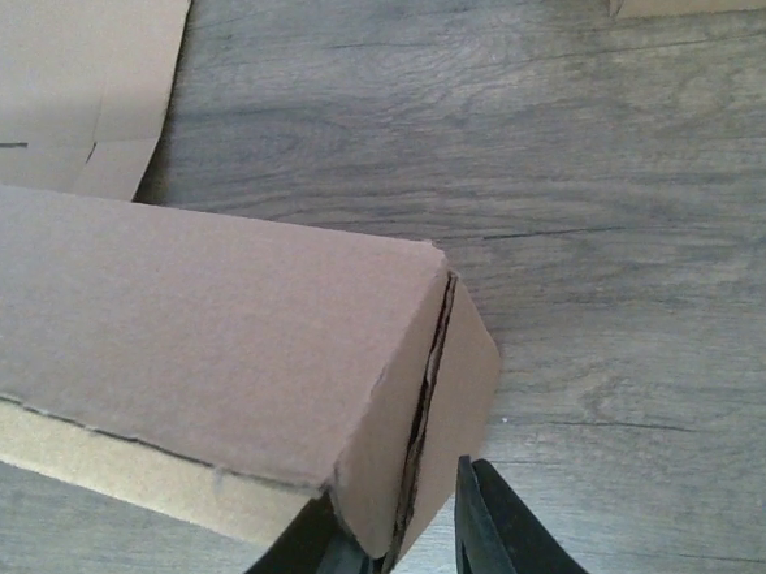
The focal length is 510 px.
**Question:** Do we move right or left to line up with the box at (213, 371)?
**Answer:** To bring the tool in line with the box at (213, 371), nudge it left.

